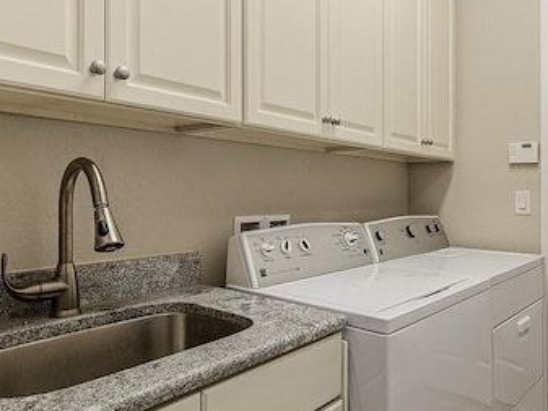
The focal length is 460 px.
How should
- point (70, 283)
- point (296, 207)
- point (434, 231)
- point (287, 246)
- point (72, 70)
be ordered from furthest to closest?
point (434, 231)
point (296, 207)
point (287, 246)
point (70, 283)
point (72, 70)

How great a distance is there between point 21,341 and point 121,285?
1.10 ft

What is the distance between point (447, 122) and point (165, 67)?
1675mm

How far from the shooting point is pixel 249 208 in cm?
181

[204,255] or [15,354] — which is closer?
[15,354]

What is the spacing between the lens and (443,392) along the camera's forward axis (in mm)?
1276

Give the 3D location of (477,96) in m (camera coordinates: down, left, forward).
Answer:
(-0.59, -1.10, 2.35)

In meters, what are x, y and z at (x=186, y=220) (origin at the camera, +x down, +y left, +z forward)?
(0.05, 0.28, 1.63)

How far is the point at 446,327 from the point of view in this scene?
1291 millimetres

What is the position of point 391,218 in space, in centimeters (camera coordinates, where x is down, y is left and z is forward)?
(7, -61, 233)

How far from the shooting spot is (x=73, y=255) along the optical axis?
1.39 meters

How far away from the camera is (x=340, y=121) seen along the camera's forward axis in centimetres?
169

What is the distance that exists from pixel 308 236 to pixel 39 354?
2.89ft

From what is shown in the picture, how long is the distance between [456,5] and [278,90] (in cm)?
158

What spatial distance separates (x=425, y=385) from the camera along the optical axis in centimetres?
121

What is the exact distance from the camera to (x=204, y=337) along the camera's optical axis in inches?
53.1

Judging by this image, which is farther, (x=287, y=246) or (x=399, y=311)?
(x=287, y=246)

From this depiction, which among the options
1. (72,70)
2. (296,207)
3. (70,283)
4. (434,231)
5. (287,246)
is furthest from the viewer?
(434,231)

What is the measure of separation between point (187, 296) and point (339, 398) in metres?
0.55

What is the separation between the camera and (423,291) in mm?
1359

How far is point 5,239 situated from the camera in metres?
1.29

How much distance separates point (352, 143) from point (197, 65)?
73cm
